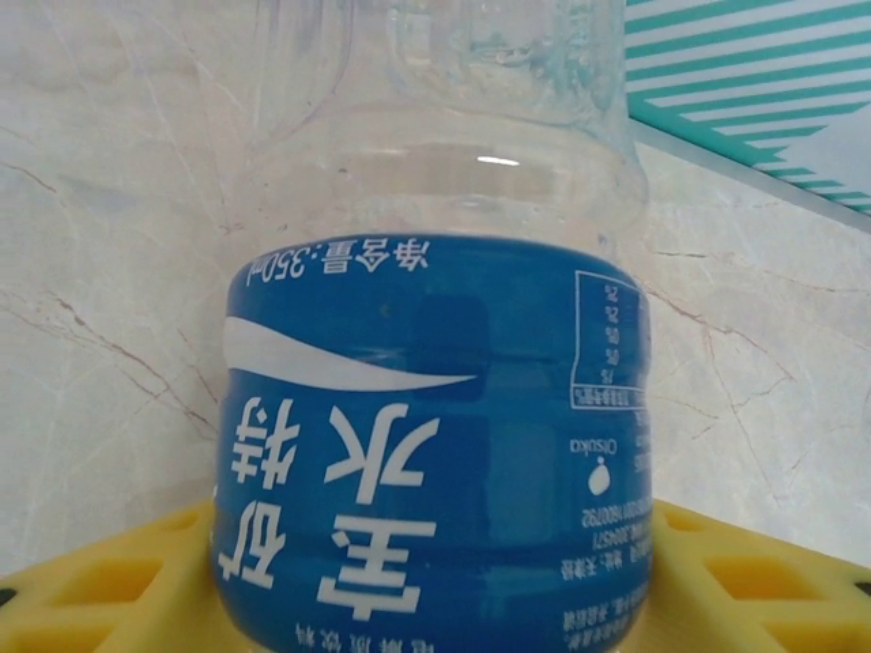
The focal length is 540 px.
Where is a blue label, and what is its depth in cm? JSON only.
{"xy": [433, 489], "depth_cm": 6.1}
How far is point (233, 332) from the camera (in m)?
0.076
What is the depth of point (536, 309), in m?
0.065
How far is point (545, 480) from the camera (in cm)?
6.3
